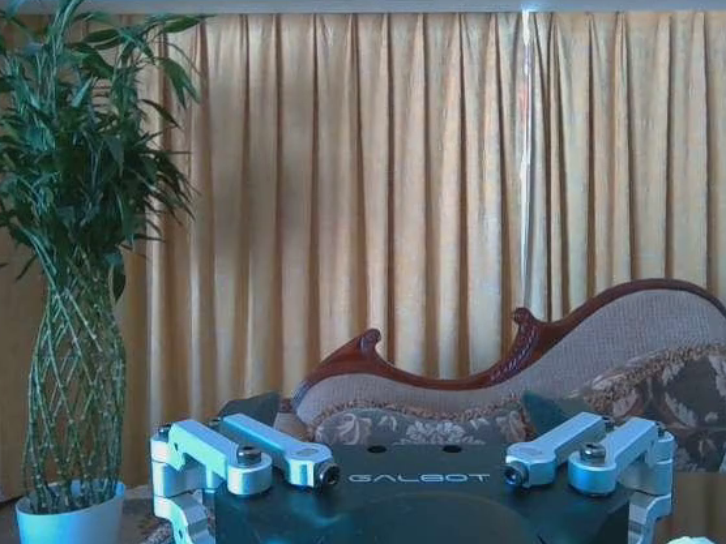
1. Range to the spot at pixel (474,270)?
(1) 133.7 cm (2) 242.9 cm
(2)
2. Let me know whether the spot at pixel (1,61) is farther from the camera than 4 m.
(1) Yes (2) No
(2)
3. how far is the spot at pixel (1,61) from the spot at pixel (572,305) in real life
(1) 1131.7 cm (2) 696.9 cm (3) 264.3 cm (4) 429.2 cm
(3)
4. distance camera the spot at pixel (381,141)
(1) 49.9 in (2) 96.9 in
(2)
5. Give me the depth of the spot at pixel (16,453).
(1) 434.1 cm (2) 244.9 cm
(2)
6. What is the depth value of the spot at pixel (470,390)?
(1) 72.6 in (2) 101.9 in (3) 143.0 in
(1)
